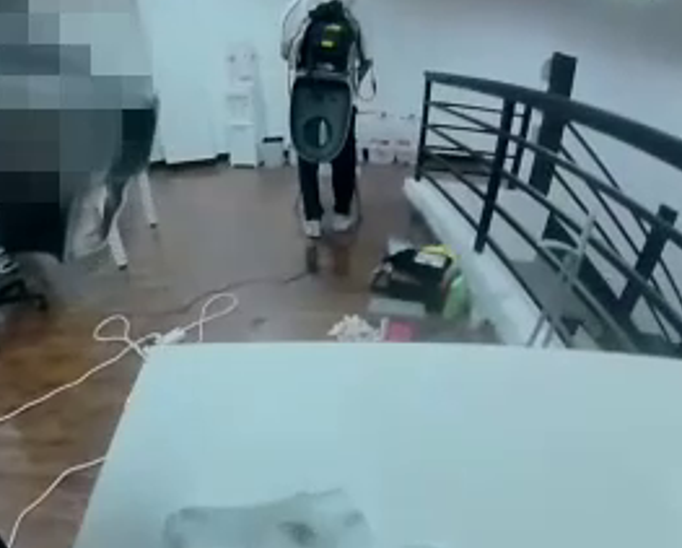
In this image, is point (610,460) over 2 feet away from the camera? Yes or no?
No.
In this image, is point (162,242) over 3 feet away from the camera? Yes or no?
Yes.
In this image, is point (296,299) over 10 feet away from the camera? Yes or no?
No.
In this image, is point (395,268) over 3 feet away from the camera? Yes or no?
Yes.
